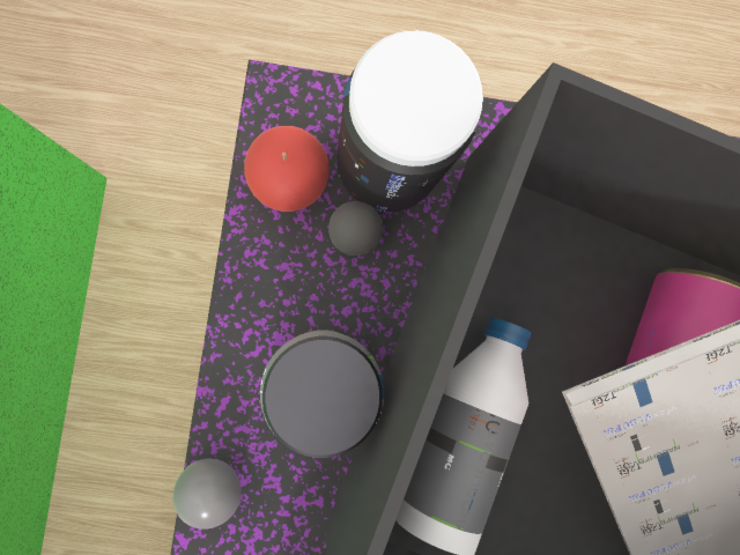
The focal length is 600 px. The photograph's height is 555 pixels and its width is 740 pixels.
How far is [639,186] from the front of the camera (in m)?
0.390

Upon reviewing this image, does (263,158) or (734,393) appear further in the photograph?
(263,158)

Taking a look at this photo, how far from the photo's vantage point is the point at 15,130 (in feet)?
2.417

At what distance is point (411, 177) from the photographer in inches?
13.83

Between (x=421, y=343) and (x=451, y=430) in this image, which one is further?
(x=451, y=430)

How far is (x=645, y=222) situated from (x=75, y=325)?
0.905 meters

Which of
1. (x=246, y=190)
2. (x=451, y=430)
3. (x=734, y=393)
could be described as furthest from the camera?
(x=246, y=190)

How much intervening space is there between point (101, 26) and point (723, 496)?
1.151 metres

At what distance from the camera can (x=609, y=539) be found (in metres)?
0.455

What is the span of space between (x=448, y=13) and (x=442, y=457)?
3.154 feet

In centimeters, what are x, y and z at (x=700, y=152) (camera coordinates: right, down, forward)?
(17.4, -6.6, 32.1)

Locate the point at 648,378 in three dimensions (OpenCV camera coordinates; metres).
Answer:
(0.153, 0.056, 0.336)

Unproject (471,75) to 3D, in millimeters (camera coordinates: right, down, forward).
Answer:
(56, -111, 332)

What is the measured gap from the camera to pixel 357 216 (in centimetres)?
42.1

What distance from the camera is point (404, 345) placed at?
1.364ft

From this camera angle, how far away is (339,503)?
420 millimetres

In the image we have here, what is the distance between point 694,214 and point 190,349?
847 mm

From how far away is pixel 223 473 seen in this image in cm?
40.5

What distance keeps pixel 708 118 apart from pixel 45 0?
1.245 metres

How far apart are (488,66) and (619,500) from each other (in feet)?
3.016

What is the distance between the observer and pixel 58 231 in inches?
35.13

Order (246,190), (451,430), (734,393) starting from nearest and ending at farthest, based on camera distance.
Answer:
(734,393)
(451,430)
(246,190)

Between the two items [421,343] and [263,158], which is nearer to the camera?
[421,343]
